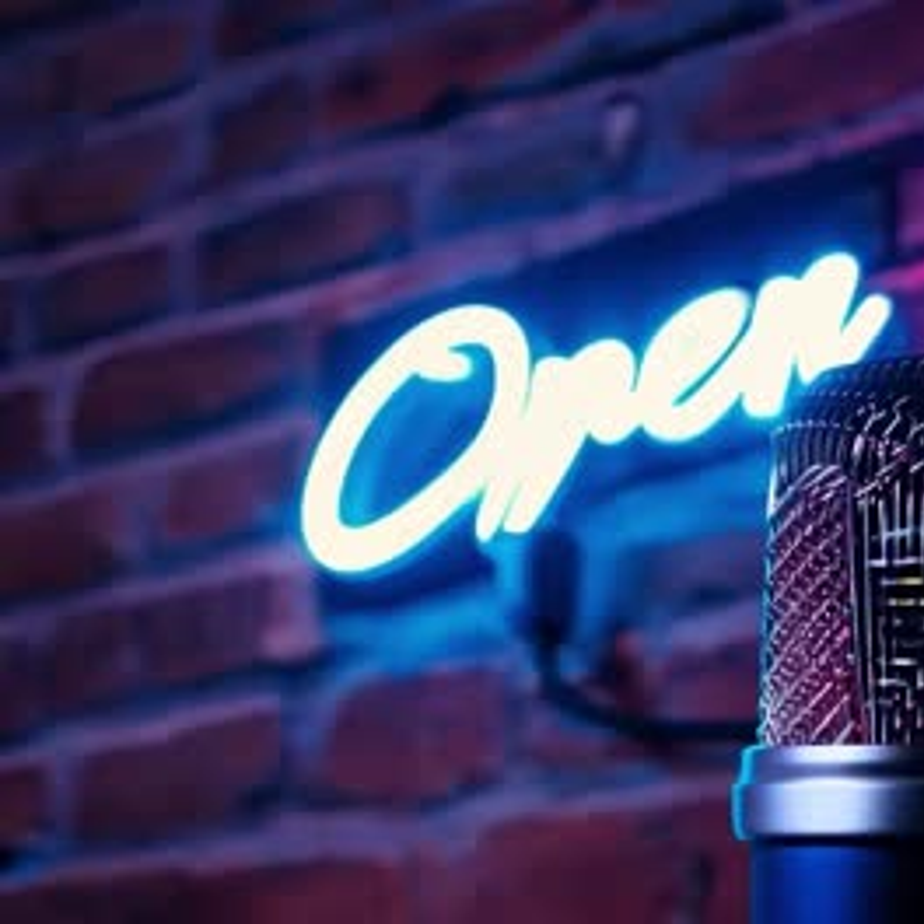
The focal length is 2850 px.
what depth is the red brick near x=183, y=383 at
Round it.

7 ft

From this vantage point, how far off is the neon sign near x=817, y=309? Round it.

6 ft

